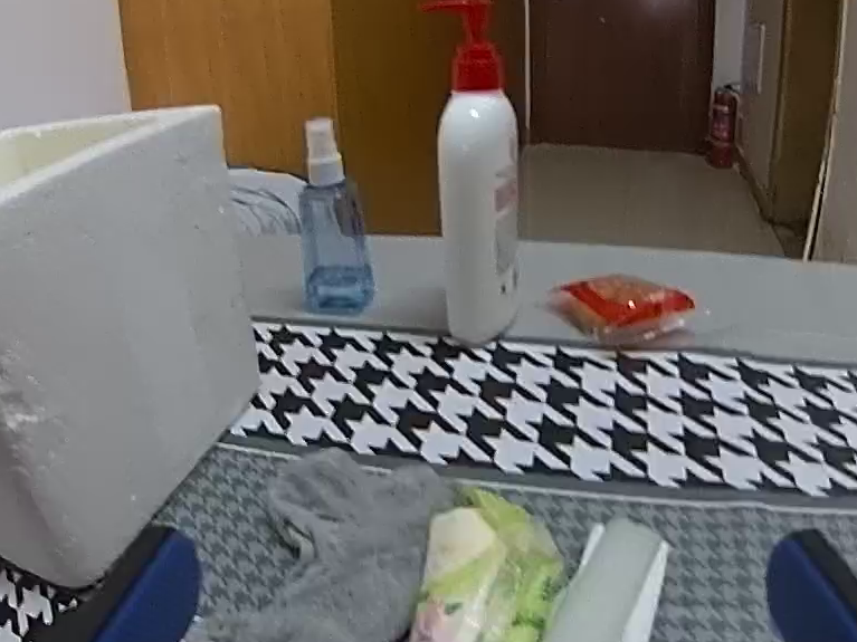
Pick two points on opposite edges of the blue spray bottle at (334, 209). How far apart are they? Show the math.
True span ≈ 13.0 cm
Opposite edges: (330, 118), (340, 313)
Span in the image = √((340 - 330)² + (313 - 118)²) = 195 px
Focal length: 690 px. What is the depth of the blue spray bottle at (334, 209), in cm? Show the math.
Distance = focal length × true span / span in the image = 690 × 13.0 / 195 = 46.0 cm
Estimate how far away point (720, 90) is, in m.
3.436
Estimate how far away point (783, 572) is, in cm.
9.9
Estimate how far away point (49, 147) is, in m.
0.320
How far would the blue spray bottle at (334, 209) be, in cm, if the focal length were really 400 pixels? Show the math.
Distance = focal length × true span / span in the image = 400 × 13.0 / 195 = 26.7 cm
